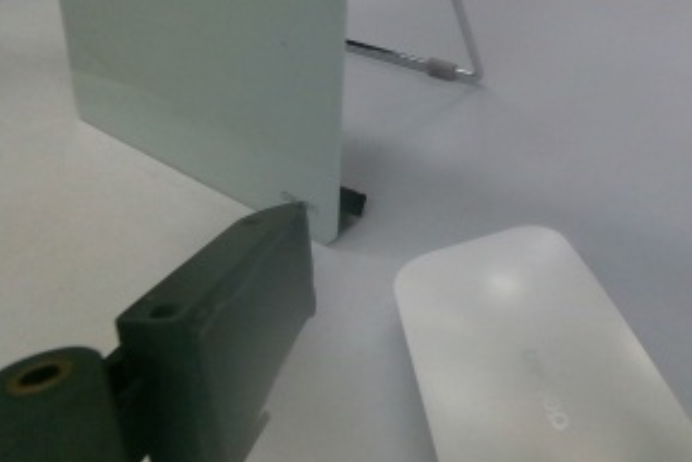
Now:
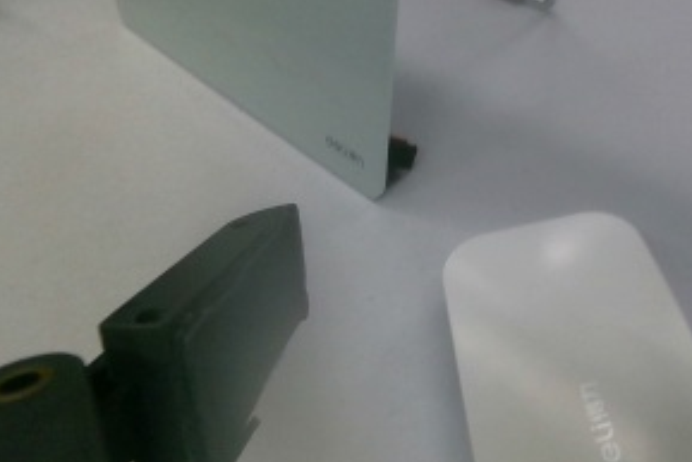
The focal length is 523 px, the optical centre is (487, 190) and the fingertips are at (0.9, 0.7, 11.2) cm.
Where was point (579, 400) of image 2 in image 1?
[526, 380]
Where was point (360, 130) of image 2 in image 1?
[312, 179]
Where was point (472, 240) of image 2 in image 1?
[419, 259]
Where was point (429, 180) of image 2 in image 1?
[380, 226]
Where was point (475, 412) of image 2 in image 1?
[430, 397]
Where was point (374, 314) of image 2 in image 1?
[332, 340]
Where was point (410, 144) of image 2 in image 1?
[360, 193]
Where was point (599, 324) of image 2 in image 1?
[541, 316]
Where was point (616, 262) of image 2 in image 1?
[552, 264]
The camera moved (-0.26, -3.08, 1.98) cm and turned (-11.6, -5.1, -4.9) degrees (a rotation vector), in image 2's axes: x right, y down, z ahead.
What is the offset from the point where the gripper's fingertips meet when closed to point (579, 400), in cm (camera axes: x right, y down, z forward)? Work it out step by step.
Same point in image 1: (526, 380)
Lens distortion: small
With the camera's turn undone = (526, 380) rotated by (11.6, 5.1, 4.9) degrees = (559, 273)
Parallax in y = 273 − 400 = -127 px
Pixels from centre = 273 − 190 = 83 px
Depth = (focal length × move down − pixels from centre × move ahead) ÷ parallax = (523 × (-3.08) − 83 × 1.98) ÷ (-127) = (-1610.84 − 164.34) ÷ (-127) = -1775.18 ÷ (-127) = 14.0 cm
Right of the camera = (x − centre x) × depth ÷ focal length = (579 − 487) × 14.0 ÷ 523 = 2.5 cm
Down from the camera = (y − centre y) × depth ÷ focal length = (400 − 190) × 14.0 ÷ 523 = 5.6 cm
From the fingertips = (right, down, depth) − fingertips = (2.5, 5.6, 14.0) − (0.9, 0.7, 11.2) = (1.6, 4.9, 2.8) cm
Between the fingers? no
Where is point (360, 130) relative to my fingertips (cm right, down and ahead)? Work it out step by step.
Same point in image 1: (312, 179)
Lens distortion: small
With the camera's turn undone = (312, 179) rotated by (11.6, 5.1, 4.9) degrees = (365, 60)
Parallax in y = 60 − 130 = -70 px
Pixels from centre = 60 − 190 = -130 px
Depth = (focal length × move down − pixels from centre × move ahead) ÷ parallax = (523 × (-3.08) − (-130) × 1.98) ÷ (-70) = (-1610.84 − (-257.4)) ÷ (-70) = -1353.44 ÷ (-70) = 19.3 cm
Right of the camera = (x − centre x) × depth ÷ focal length = (360 − 487) × 19.3 ÷ 523 = -4.7 cm
Down from the camera = (y − centre y) × depth ÷ focal length = (130 − 190) × 19.3 ÷ 523 = -2.2 cm
From the fingertips = (right, down, depth) − fingertips = (-4.7, -2.2, 19.3) − (0.9, 0.7, 11.2) = (-5.6, -2.9, 8.1) cm
Between the fingers? no
